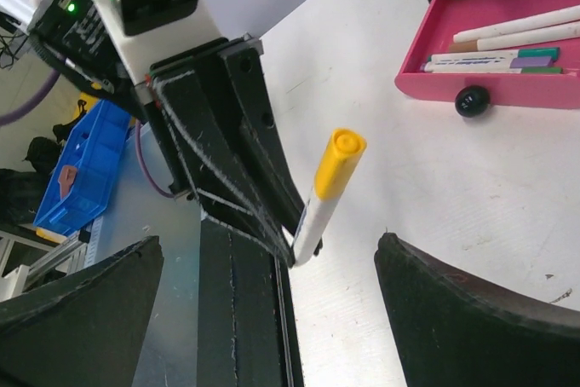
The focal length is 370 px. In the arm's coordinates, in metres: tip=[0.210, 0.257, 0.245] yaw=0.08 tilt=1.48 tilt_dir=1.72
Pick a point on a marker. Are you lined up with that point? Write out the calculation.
Marker: pixel (326, 199)
Spot straight below the gripper: (444, 340)
Offset right in the image ≈ 0.025 m, after correcting for the viewing angle (in raw pixels, the point is left of the landing spot)
Offset up in the image ≈ 0.013 m
Image right, in the arm's axes = (cos(yaw), sin(yaw)) = (cos(0.08), sin(0.08)) = (0.997, 0.080)
Image up, in the arm's axes = (-sin(yaw), cos(yaw)) = (-0.080, 0.997)
Move = offset right · image right + offset up · image up = 0.025 · (0.997, 0.080) + 0.013 · (-0.080, 0.997) = (0.024, 0.015) m
Goal = tip + move = (0.210, 0.257) + (0.024, 0.015) = (0.234, 0.272) m
Length of the move = √(0.024² + 0.015²) = 0.028 m
Lined up (within 0.02 m)? 0.028 ≥ 0.02, so no
